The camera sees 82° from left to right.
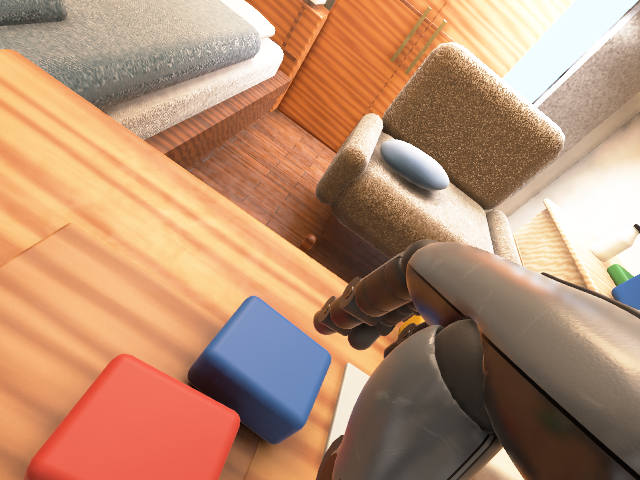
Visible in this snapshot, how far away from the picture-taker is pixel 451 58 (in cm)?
175.7

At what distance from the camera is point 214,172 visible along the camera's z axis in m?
1.89

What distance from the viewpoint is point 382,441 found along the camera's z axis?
8.3 cm

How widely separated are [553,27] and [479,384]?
11.563 feet

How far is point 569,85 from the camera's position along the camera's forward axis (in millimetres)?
2703

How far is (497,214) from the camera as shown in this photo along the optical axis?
2.06 metres

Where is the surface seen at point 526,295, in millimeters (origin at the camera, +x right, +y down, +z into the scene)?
(43, 11, 76)

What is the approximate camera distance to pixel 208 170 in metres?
1.87

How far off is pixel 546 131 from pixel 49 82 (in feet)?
6.63

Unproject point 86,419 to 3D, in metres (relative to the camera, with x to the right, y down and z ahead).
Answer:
(-0.148, 0.114, 0.234)

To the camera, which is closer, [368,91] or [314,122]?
[368,91]

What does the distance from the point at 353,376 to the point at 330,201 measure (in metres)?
1.26

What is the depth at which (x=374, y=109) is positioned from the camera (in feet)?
8.40

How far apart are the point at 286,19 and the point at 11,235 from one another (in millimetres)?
2379

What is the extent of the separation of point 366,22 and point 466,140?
1.03 m

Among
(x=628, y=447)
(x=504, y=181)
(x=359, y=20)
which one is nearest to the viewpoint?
(x=628, y=447)

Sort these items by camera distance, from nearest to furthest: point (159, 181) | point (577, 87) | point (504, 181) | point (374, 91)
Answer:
point (159, 181) < point (504, 181) < point (374, 91) < point (577, 87)

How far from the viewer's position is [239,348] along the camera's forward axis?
32.5cm

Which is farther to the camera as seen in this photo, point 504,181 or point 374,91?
point 374,91

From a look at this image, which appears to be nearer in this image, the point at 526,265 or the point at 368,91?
the point at 526,265

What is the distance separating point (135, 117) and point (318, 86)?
168.8cm

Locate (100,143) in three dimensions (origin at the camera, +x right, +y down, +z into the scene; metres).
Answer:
(-0.283, -0.124, 0.475)

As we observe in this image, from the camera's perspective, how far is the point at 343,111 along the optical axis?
2621mm
